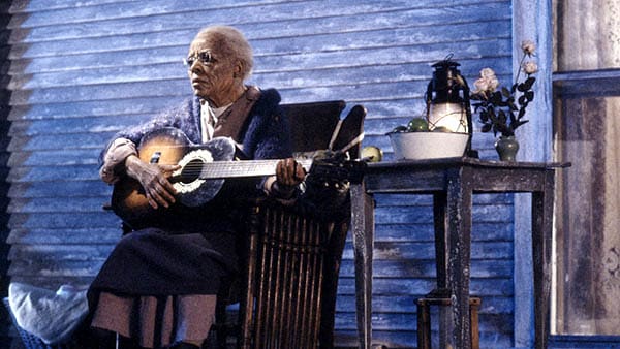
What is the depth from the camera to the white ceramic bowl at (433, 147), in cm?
664.8
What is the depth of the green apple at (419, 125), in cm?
674.2
